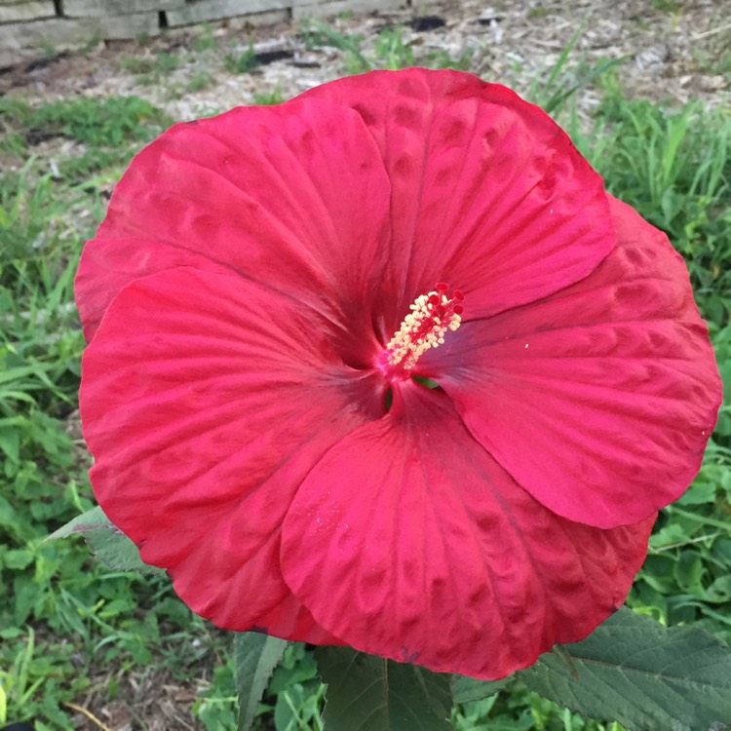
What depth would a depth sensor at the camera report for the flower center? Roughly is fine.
The depth at the flower center is 44 centimetres.
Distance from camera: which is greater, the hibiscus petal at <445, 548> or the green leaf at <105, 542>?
Of the pair the hibiscus petal at <445, 548> and the green leaf at <105, 542>, the one farther out is the green leaf.
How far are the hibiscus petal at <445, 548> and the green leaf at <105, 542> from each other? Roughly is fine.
The distance separating the hibiscus petal at <445, 548> and the green leaf at <105, 542> is roughly 20 centimetres.
